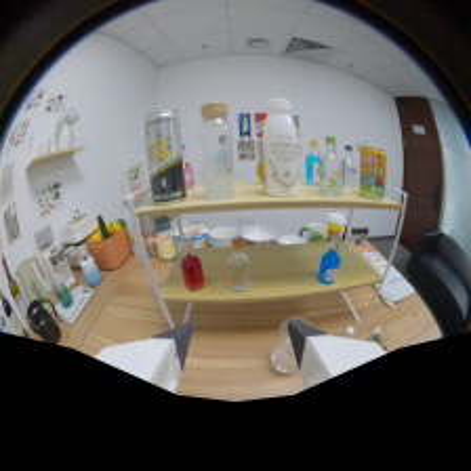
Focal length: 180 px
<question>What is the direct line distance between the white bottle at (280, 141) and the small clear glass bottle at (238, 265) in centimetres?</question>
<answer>Around 20.5 cm.</answer>
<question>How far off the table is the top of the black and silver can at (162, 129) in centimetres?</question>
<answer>Around 46.0 cm.</answer>
